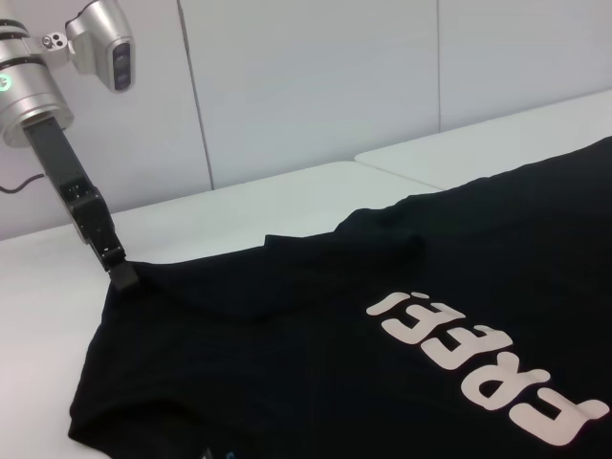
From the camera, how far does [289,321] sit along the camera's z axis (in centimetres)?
42.6

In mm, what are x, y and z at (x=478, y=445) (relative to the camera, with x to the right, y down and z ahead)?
(84, 107, 293)

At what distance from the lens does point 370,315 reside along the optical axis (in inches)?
16.65

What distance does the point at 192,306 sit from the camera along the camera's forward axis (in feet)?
1.501

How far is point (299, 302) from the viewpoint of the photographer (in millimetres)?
449

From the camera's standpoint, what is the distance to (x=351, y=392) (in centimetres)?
34.3

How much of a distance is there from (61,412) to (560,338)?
314 mm

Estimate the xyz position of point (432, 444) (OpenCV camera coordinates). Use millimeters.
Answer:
(62, 108, 297)

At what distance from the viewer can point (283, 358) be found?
383 millimetres

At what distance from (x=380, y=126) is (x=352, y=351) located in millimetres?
561

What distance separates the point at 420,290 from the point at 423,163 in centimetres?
36.8

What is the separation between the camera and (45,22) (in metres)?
0.637

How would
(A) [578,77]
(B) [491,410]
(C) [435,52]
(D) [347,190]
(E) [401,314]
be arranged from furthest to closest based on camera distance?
(A) [578,77], (C) [435,52], (D) [347,190], (E) [401,314], (B) [491,410]

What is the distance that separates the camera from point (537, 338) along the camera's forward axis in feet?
1.225

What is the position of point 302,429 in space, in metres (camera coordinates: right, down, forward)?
(-0.005, 0.108, 0.317)

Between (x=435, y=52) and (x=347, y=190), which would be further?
(x=435, y=52)

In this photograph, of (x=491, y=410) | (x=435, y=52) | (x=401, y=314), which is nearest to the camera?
(x=491, y=410)

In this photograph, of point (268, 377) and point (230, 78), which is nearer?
point (268, 377)

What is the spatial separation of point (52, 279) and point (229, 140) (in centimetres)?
31.1

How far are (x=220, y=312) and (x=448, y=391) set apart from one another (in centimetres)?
19.0

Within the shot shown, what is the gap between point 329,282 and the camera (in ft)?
1.554

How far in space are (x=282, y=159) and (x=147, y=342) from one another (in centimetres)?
45.0

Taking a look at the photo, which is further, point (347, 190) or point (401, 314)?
point (347, 190)
